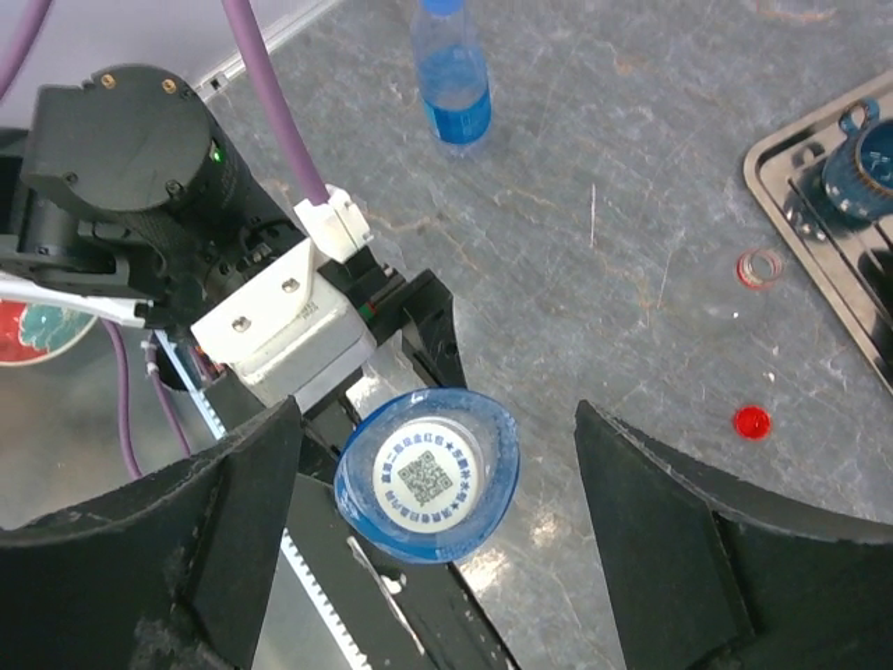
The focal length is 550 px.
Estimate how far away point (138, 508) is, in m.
0.078
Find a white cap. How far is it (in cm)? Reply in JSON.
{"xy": [430, 478], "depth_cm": 14.4}
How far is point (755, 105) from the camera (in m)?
0.557
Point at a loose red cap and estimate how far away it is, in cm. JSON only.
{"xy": [751, 420], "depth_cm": 50.7}
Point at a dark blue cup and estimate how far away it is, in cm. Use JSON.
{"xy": [858, 168], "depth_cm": 47.7}
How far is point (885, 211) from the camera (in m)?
0.495
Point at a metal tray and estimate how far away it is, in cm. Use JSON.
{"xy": [796, 182], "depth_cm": 54.0}
